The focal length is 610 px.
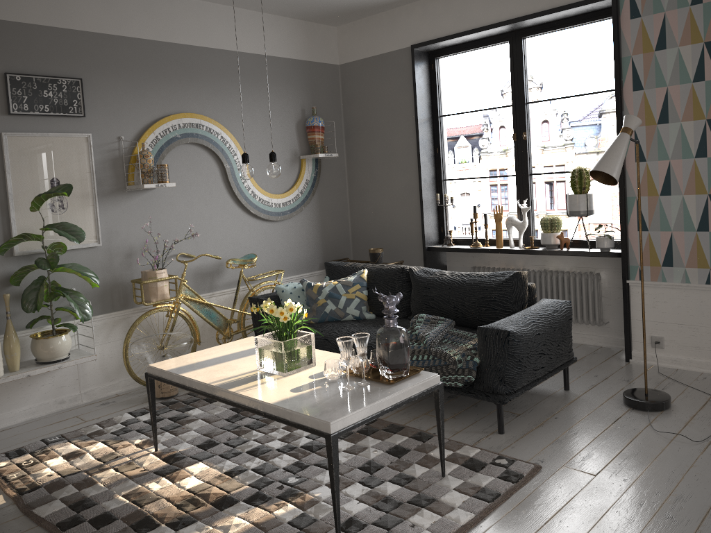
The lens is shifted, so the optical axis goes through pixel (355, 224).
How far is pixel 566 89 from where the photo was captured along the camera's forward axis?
119 ft

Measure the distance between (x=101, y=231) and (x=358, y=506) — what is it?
2.83 meters

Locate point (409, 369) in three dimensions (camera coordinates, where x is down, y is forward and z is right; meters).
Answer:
(0.69, 2.94, 0.26)

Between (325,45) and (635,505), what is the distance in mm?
4808

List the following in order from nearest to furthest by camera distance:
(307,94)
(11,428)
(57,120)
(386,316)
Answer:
(386,316) → (11,428) → (57,120) → (307,94)

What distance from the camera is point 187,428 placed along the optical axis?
3685mm

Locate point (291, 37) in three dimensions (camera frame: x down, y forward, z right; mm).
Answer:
(-1754, 5747, -601)

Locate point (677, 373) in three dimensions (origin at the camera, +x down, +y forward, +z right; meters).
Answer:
(1.00, 4.13, 2.16)

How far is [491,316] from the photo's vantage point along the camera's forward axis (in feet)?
12.9

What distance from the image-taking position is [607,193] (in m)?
35.2

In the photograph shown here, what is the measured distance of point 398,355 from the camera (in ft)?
9.18

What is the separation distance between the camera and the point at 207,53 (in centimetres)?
509

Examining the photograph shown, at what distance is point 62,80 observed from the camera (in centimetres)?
422

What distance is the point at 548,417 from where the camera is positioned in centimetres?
353

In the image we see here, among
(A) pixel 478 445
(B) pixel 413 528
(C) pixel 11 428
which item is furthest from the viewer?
(C) pixel 11 428

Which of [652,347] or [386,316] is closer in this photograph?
[386,316]

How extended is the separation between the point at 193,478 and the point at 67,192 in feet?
6.48

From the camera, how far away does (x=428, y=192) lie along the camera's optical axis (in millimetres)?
5644

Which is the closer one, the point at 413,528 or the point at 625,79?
the point at 413,528

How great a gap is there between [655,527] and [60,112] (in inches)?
164

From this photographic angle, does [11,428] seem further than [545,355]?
Yes

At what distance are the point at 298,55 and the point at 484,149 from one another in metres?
35.9

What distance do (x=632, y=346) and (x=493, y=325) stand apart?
5.45 ft
